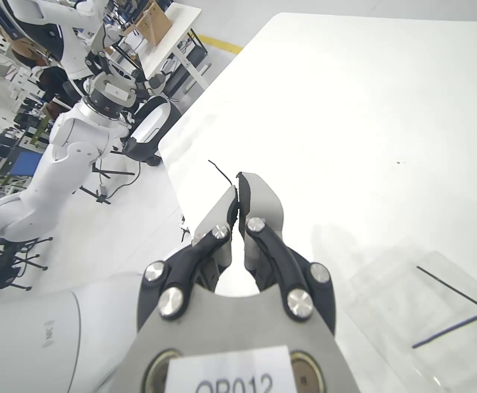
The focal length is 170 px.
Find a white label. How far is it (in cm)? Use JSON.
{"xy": [264, 370], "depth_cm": 4.3}
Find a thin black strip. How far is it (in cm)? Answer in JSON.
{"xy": [419, 268], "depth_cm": 19.2}
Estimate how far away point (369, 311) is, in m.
0.200
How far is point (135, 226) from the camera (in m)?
1.813
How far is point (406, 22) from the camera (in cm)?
29.6
